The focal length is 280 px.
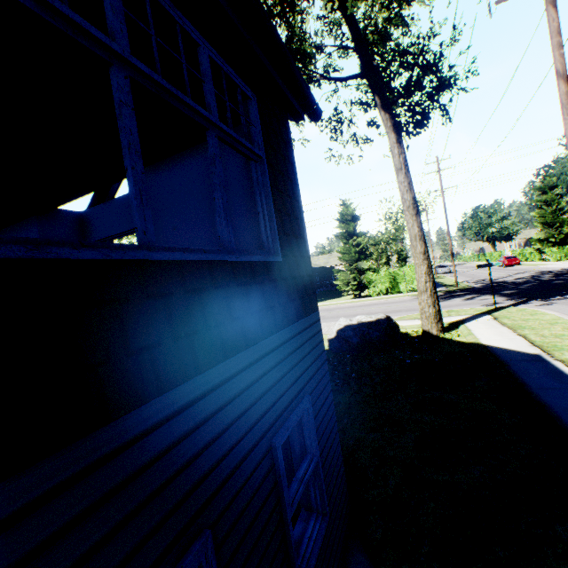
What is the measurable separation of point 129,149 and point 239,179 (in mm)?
3218

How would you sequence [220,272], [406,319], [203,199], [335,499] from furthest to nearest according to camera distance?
[406,319]
[203,199]
[335,499]
[220,272]

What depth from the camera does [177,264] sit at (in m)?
1.93

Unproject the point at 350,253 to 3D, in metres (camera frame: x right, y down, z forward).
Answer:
(7.03, -3.26, 30.20)

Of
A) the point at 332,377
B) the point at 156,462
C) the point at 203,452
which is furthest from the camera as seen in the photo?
the point at 332,377

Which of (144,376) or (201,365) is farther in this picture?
(201,365)

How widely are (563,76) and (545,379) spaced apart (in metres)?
6.95

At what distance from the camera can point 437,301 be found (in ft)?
37.4

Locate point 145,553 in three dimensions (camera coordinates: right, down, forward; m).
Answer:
(-0.70, 1.37, 1.44)

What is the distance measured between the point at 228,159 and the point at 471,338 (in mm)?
9793

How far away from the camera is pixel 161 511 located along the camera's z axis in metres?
1.56

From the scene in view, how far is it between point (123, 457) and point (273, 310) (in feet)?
6.40

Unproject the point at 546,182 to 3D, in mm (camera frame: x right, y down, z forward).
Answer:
(36331, -14078, 39344)

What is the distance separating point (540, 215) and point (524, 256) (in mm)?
9190

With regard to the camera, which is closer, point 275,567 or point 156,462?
point 156,462

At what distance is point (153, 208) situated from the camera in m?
5.62

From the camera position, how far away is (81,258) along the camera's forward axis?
1347 millimetres

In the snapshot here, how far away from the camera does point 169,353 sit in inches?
69.3

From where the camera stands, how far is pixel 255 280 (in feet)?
9.38

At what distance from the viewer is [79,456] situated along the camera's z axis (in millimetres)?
1235

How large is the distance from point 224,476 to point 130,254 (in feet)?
5.48

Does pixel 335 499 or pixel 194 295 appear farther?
pixel 335 499

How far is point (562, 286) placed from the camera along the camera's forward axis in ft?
58.9
